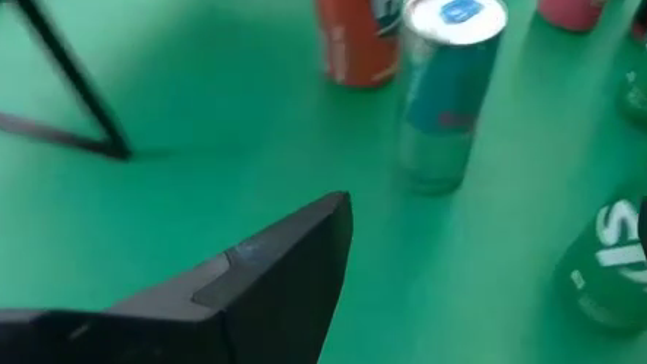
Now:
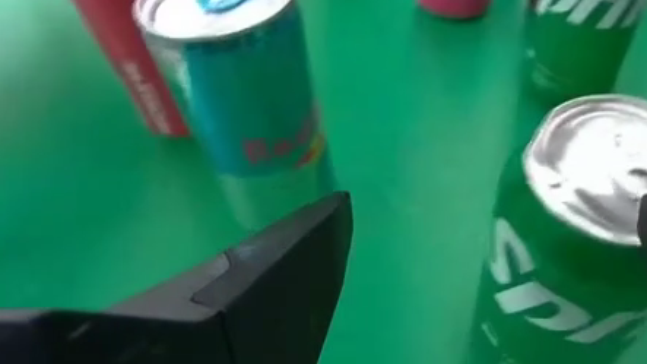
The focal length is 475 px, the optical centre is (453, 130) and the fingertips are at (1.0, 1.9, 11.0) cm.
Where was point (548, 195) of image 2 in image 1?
out of view
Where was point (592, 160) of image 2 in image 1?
out of view
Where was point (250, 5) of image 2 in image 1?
[474, 21]
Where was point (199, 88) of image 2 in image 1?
[428, 72]
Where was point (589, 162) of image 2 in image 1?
out of view
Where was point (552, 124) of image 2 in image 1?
out of view
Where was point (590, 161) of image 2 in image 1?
out of view
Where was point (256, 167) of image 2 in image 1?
[438, 129]
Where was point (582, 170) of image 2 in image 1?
out of view
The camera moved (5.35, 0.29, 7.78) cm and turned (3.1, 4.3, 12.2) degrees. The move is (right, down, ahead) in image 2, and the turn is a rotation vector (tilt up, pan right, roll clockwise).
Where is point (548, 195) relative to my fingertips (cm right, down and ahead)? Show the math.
In image 1: out of view, so can't triangulate
Estimated depth ≈ 12.4 cm
Right of the camera = (x - centre x) * depth / focal length = (548 - 453) * 12.4 / 475 = 2.5 cm
Down from the camera = (y - centre y) * depth / focal length = (195 - 130) * 12.4 / 475 = 1.7 cm
From the fingertips = (right, down, depth) - fingertips = (2.5, 1.7, 12.4) - (1.0, 1.9, 11.0) = (1.5, -0.2, 1.4) cm
Between the fingers? maybe
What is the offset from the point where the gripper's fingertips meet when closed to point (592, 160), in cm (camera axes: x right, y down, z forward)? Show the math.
In image 1: out of view, so can't triangulate
Estimated depth ≈ 13.1 cm
Right of the camera = (x - centre x) * depth / focal length = (592 - 453) * 13.1 / 475 = 3.8 cm
Down from the camera = (y - centre y) * depth / focal length = (160 - 130) * 13.1 / 475 = 0.8 cm
From the fingertips = (right, down, depth) - fingertips = (3.8, 0.8, 13.1) - (1.0, 1.9, 11.0) = (2.8, -1.1, 2.1) cm
Between the fingers? no
